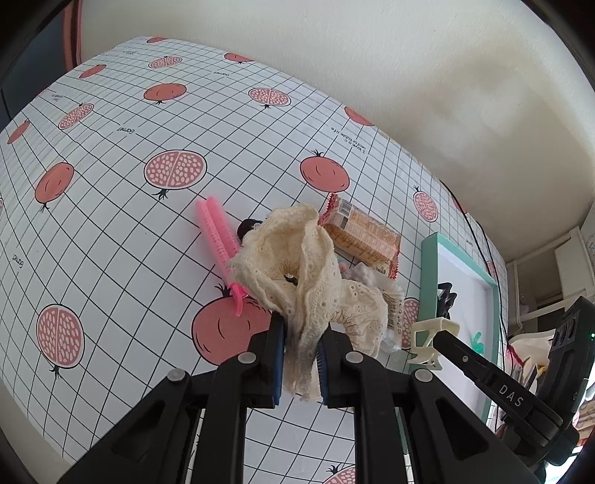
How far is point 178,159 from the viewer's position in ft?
0.71

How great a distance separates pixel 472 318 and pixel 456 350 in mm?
235

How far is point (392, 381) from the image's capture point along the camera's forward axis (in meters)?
0.07

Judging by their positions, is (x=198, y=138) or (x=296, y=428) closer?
(x=296, y=428)

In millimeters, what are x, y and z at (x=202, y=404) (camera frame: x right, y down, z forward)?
(-34, 53, 64)

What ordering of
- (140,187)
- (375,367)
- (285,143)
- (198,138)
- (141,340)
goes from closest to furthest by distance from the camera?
1. (375,367)
2. (141,340)
3. (140,187)
4. (198,138)
5. (285,143)

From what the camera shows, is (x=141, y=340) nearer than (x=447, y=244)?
Yes

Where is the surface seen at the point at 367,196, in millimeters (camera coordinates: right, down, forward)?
(97, -81, 295)

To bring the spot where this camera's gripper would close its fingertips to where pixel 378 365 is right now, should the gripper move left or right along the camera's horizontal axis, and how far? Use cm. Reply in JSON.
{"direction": "right", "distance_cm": 3.0}

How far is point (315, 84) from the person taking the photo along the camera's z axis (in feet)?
1.38

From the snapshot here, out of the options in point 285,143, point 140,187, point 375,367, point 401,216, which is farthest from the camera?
point 401,216

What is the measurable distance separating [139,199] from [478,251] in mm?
593

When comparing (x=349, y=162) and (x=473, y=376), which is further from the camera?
(x=349, y=162)

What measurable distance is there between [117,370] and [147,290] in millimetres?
78

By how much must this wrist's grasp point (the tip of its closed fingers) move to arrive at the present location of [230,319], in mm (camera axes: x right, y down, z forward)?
(-56, 19, 51)

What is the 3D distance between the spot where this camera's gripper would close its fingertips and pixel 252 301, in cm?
7.4

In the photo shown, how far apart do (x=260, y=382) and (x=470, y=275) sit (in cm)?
41.5

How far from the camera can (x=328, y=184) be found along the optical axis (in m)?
0.28

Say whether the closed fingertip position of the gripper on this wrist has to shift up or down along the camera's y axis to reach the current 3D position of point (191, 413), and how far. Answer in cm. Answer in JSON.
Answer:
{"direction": "down", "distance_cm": 2.0}

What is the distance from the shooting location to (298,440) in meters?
0.16

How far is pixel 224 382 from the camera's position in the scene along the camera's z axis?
65 millimetres

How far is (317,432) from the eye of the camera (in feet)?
0.55

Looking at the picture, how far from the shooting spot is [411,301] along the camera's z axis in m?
0.26

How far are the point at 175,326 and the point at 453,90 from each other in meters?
0.59

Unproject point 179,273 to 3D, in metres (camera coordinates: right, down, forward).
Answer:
(-0.102, 0.015, 0.179)

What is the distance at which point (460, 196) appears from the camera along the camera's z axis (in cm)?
46.9
